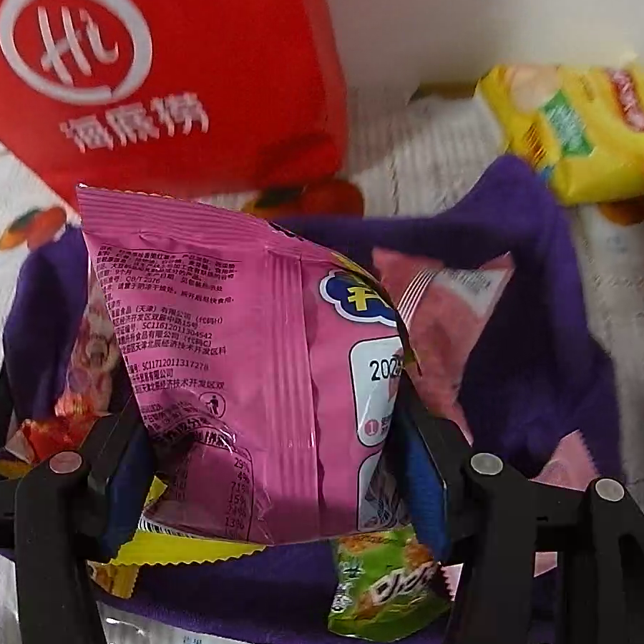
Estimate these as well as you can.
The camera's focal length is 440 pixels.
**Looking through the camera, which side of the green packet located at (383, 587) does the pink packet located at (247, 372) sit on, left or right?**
left

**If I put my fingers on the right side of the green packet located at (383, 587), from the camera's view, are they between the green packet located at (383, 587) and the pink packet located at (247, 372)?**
no

